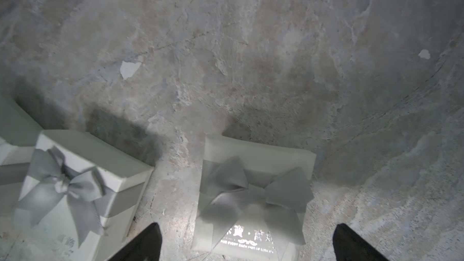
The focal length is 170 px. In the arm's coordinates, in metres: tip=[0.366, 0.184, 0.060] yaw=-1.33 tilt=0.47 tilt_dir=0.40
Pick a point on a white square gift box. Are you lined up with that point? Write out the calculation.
White square gift box: pixel (85, 182)
Where the gripper would land: (246, 227)
Offset right in the image ≈ -0.116 m
Offset up in the image ≈ 0.018 m
Image right, in the arm's axes = (cos(yaw), sin(yaw)) = (cos(-1.33), sin(-1.33)) = (0.238, -0.971)
Image up, in the arm's axes = (-sin(yaw), cos(yaw)) = (0.971, 0.238)
Move = offset right × image right + offset up × image up = -0.116 × (0.238, -0.971) + 0.018 × (0.971, 0.238) = (-0.010, 0.117) m
Target = tip + move = (0.366, 0.184) + (-0.010, 0.117) = (0.356, 0.301) m
Length of the move = √((-0.010)² + 0.117²) = 0.117 m
Lined up (within 0.02 m)? 0.117 ≥ 0.02, so no
